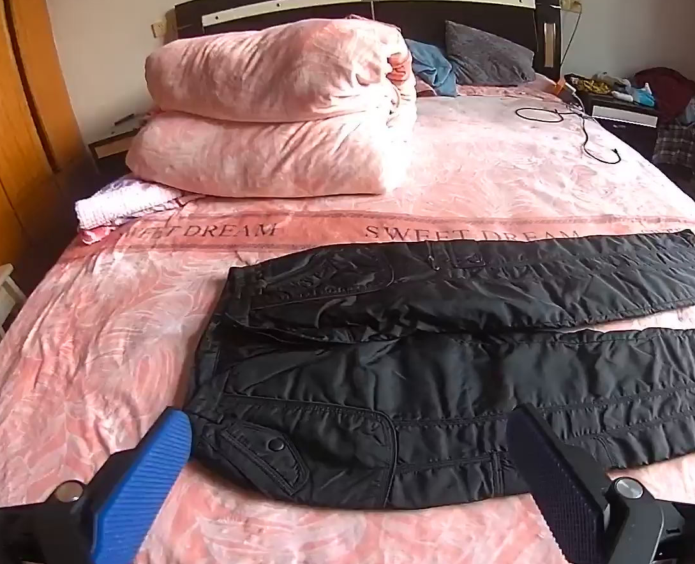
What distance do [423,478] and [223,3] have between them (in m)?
2.099

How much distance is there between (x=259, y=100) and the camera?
74.1 centimetres

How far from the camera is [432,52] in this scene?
1484mm

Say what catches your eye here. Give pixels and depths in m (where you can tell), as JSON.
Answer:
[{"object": "black cable", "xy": [585, 140]}, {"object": "pink bed", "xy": [478, 166], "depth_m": 0.902}, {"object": "folded pink duvet", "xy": [280, 108], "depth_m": 0.744}, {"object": "small pink cloth", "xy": [120, 205], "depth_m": 0.823}]

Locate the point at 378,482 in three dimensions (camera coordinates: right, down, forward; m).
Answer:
(0.031, 0.202, 0.357)

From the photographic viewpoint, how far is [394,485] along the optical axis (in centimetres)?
35.4

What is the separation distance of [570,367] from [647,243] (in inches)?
15.45

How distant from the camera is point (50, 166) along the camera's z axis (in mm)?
1699

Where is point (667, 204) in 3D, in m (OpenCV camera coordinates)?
(0.813, -0.205, 0.732)

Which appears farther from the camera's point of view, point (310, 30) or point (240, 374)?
point (310, 30)

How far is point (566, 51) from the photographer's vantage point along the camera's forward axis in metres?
1.597

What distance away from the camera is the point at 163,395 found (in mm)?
467

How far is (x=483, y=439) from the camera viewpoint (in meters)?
0.380

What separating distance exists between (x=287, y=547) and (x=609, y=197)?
93.0 cm

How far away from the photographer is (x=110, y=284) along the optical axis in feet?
2.197

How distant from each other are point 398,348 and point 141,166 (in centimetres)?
76.1

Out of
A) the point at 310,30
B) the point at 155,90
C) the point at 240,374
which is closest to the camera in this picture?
the point at 240,374

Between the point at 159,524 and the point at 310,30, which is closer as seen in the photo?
the point at 159,524
